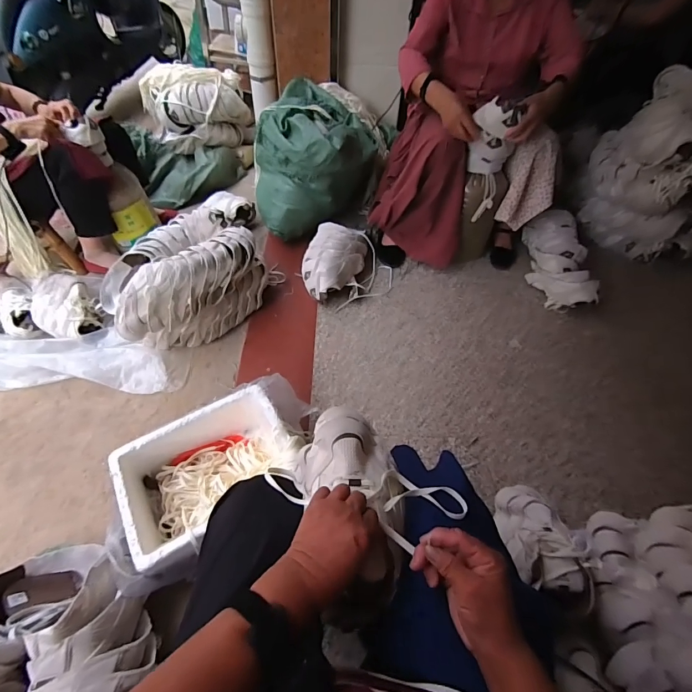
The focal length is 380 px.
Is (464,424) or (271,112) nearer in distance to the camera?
(464,424)

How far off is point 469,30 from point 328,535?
1435 millimetres

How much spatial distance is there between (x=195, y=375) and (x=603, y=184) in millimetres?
1498

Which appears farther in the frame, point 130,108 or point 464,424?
point 130,108

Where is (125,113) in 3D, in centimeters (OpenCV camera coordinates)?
(-121.9, -128.0, 211.1)

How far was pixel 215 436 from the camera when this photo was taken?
0.908 metres

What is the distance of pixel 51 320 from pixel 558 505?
58.85 inches

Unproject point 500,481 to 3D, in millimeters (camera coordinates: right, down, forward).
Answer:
(376, 329, 929)

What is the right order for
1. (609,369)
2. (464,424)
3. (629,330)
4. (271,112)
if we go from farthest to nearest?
(629,330)
(271,112)
(609,369)
(464,424)

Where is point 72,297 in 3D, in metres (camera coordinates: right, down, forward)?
(-0.839, -0.149, 1.173)

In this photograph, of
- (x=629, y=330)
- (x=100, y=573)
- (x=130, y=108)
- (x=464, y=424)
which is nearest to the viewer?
(x=100, y=573)

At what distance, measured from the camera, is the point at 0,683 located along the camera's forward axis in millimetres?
627

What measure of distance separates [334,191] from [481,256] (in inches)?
23.43

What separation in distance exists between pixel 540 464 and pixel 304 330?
2.455 feet

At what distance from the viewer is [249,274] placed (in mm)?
1186

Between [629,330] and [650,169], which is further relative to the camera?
[629,330]

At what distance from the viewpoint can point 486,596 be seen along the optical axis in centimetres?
35.7

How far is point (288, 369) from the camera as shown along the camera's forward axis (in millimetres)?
1108

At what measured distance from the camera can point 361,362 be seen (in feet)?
3.699

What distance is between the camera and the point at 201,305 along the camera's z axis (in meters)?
1.075

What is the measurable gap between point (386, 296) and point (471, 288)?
0.987ft

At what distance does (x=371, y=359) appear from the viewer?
1134mm

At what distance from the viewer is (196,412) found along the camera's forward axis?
0.840 m
